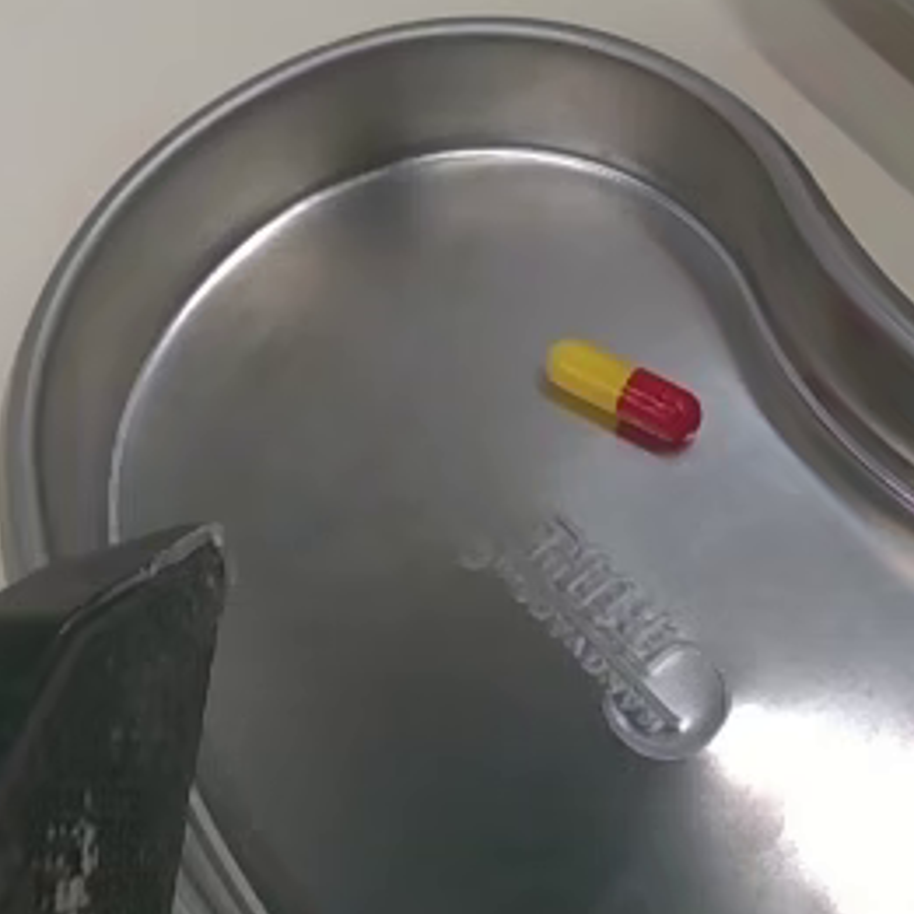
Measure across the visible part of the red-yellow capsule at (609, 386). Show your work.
Real span ≈ 2.3 cm
Edges: (548, 355), (695, 429)
Apparent span = sqrt((695 - 548)^2 + (429 - 355)^2) = 165 px
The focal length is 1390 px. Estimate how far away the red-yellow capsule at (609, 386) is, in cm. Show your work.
Depth = focal length * real span / apparent span = 1390 * 2.3 / 165 = 19.4 cm
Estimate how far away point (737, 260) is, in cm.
19.7
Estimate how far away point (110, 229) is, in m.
0.195
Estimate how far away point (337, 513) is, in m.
0.183
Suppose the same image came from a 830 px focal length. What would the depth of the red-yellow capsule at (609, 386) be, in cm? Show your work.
Depth = focal length * real span / apparent span = 830 * 2.3 / 165 = 11.6 cm
